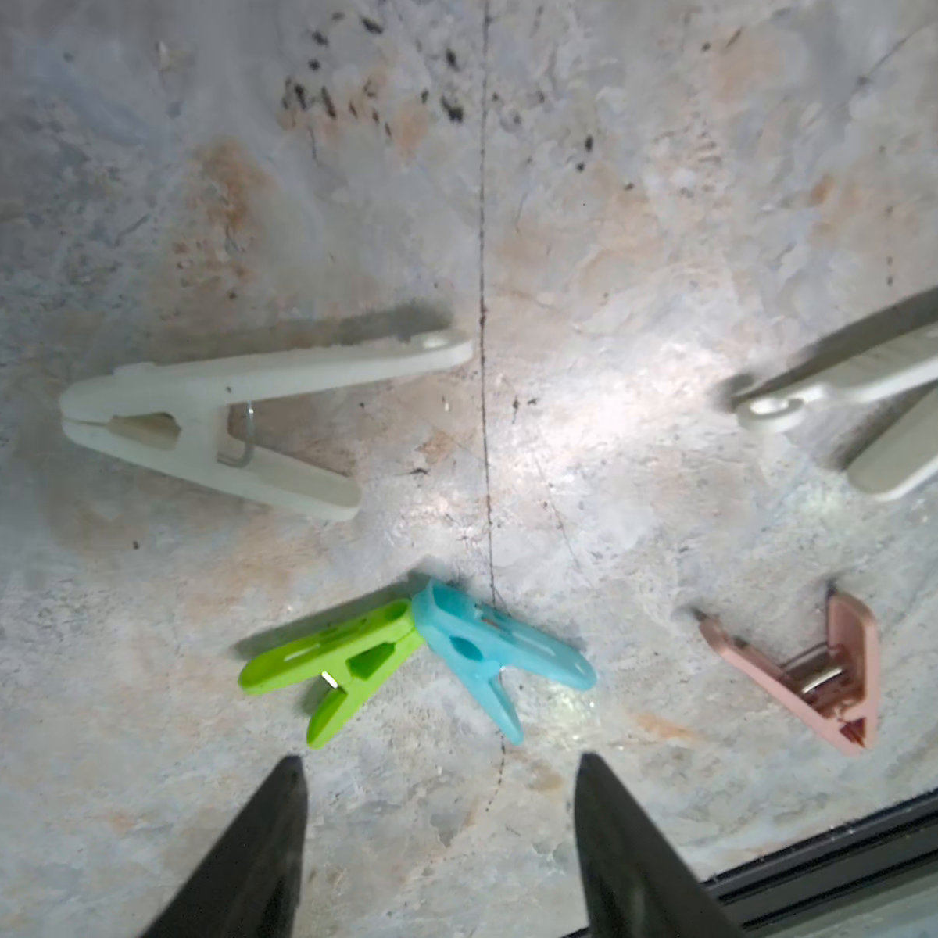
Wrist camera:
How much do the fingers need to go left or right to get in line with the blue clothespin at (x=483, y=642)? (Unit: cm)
right by 1.1 cm
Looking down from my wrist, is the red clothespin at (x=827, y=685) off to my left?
no
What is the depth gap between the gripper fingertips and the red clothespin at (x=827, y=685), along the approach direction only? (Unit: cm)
5.7 cm
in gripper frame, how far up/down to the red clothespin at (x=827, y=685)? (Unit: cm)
down by 4.0 cm
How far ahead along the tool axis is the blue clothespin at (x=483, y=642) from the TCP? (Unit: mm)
41 mm
